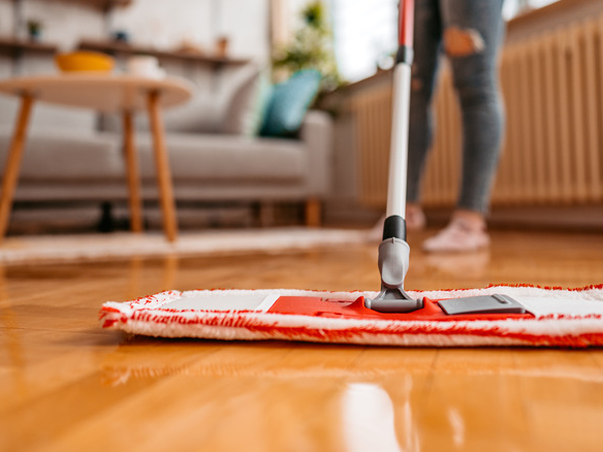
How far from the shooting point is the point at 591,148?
6.78 feet

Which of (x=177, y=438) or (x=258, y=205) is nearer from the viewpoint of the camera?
(x=177, y=438)

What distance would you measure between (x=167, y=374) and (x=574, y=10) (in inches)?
94.4

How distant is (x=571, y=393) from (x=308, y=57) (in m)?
3.34

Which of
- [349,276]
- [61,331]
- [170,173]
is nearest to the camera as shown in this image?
[61,331]

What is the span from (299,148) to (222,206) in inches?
21.1

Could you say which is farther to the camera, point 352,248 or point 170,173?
point 170,173

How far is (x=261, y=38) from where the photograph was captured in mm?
4105

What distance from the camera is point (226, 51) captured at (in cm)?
387

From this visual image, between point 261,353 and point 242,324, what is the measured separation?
0.03 metres

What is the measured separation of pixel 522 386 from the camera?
0.35 meters

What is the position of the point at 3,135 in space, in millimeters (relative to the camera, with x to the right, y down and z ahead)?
(-1049, -318, 2074)

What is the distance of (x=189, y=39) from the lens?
3755mm

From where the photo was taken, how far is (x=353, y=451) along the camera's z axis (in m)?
0.26

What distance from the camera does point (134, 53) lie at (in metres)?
3.62

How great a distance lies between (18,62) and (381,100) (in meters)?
2.03

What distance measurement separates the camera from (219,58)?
383 centimetres

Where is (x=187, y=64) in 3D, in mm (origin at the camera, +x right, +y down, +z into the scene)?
(-750, -1063, 3859)

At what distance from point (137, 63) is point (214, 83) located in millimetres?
2307

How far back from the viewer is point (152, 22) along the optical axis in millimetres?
3701

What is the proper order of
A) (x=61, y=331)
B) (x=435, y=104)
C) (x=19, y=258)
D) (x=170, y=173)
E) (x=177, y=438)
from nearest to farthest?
(x=177, y=438)
(x=61, y=331)
(x=19, y=258)
(x=170, y=173)
(x=435, y=104)

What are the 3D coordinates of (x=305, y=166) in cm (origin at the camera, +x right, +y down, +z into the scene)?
(2, -27, 268)

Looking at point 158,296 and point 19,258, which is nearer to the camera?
point 158,296
